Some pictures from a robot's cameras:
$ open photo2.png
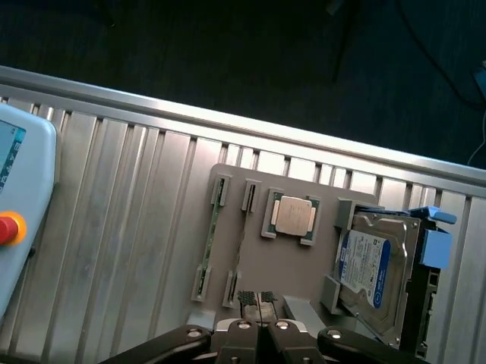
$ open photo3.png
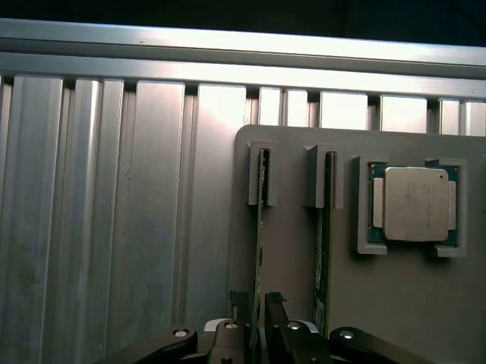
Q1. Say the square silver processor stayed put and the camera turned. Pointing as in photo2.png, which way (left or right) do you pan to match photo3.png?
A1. left

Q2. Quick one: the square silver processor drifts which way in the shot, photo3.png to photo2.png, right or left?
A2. left

